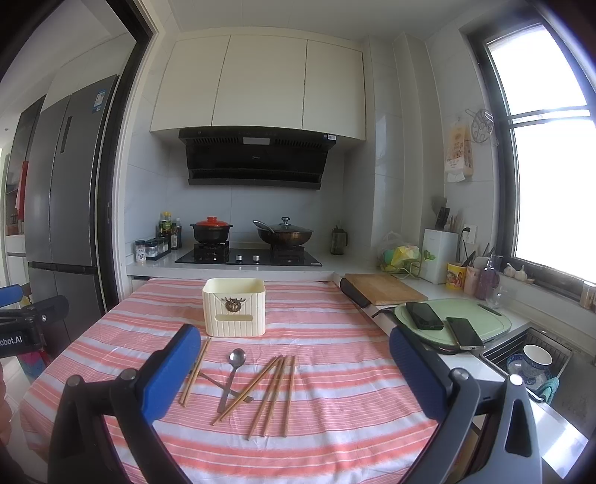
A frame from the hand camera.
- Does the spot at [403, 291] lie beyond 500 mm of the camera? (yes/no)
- Yes
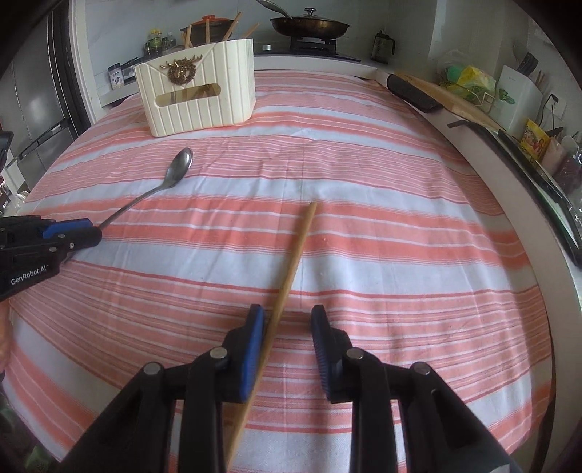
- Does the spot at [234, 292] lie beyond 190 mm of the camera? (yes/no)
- No
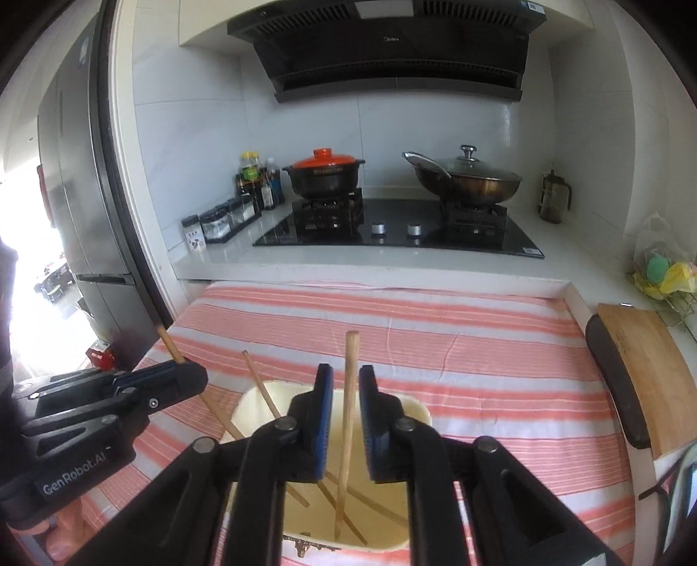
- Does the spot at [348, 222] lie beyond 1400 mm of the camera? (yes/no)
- No
